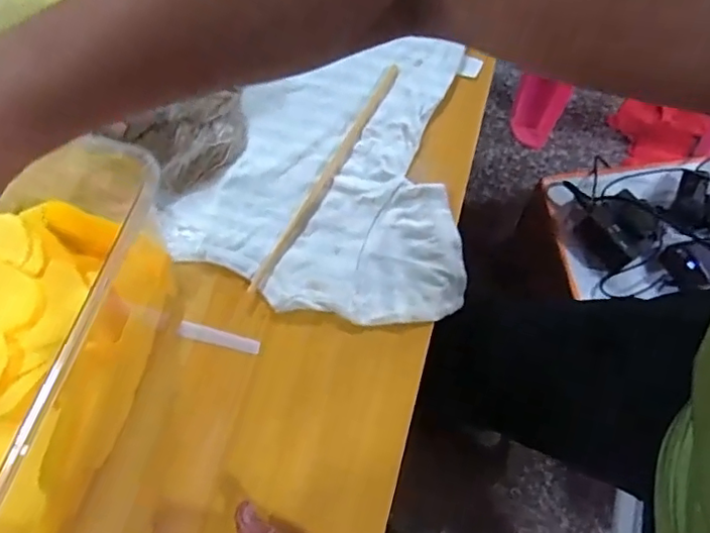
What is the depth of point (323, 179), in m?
0.45
